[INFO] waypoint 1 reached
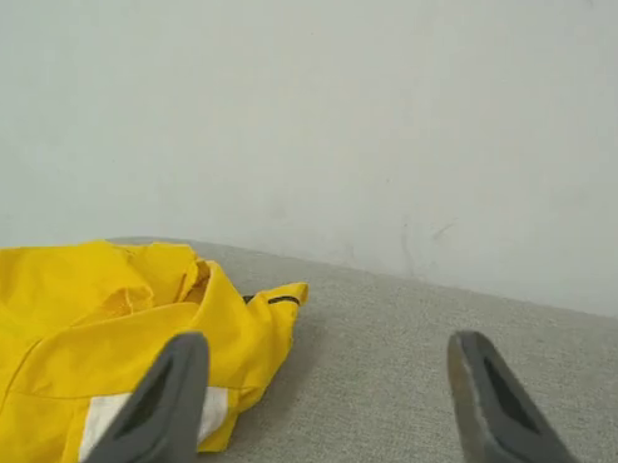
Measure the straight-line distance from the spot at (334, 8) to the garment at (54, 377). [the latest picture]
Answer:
Approximately 416 mm
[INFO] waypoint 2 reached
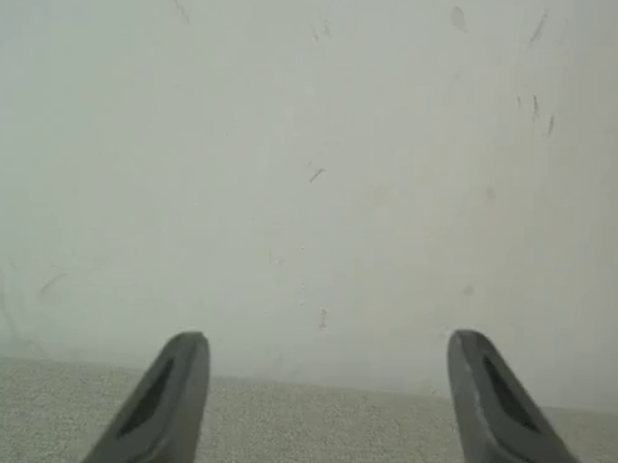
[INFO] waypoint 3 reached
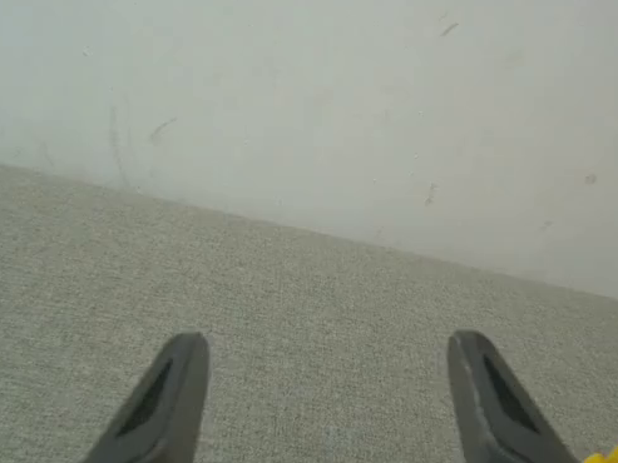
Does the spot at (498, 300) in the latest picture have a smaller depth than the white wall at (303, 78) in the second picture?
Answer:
Yes
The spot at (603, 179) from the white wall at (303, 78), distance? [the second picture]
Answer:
Approximately 263 mm
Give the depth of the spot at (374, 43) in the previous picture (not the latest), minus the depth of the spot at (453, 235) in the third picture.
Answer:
-71 mm
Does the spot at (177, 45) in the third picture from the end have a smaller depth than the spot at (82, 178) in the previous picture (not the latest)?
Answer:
No
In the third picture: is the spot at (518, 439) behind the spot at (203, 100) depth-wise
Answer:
No
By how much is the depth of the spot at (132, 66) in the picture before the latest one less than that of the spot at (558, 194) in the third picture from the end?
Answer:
108 mm
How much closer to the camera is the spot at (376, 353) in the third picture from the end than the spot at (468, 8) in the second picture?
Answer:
70 mm
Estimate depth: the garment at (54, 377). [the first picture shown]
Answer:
Approximately 277 mm
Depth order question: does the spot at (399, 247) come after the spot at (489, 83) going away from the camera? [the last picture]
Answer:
Yes
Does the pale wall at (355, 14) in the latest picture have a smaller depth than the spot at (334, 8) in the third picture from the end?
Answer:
Yes
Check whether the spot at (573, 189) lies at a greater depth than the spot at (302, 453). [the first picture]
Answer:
Yes
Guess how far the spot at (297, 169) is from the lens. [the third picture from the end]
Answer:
Approximately 641 mm
